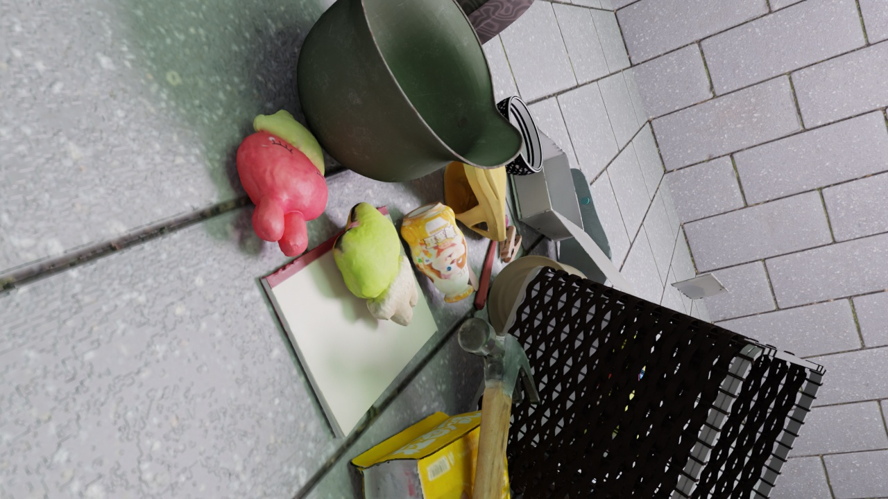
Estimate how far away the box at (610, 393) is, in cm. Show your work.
Edge pixels: (626, 339), (584, 434)
Actual size across the line of sight ≈ 15.9 cm
Size in pixels = √((626 − 584)² + (434 − 339)²) = 104 px
Focal length ≈ 640 px
Depth = focal length × actual size ÷ size in pixels = 640 × 15.9 ÷ 104 = 97.8 cm
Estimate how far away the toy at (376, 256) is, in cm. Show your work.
Edge pixels: (351, 208), (405, 326)
Actual size across the line of sight ≈ 12.0 cm
Size in pixels = √((405 − 351)² + (326 − 208)²) = 130 px
Depth = focal length × actual size ÷ size in pixels = 640 × 12.0 ÷ 130 = 59.1 cm
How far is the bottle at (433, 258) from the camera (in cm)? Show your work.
Edge pixels: (419, 207), (460, 300)
Actual size across the line of sight ≈ 11.3 cm
Size in pixels = √((460 − 419)² + (300 − 207)²) = 102 px
Depth = focal length × actual size ÷ size in pixels = 640 × 11.3 ÷ 102 = 70.9 cm
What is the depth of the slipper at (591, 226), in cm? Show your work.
Edge pixels: (581, 171), (567, 264)
Actual size across the line of sight ≈ 17.1 cm
Size in pixels = √((581 − 567)² + (264 − 171)²) = 94 px
Depth = focal length × actual size ÷ size in pixels = 640 × 17.1 ÷ 94 = 116.4 cm
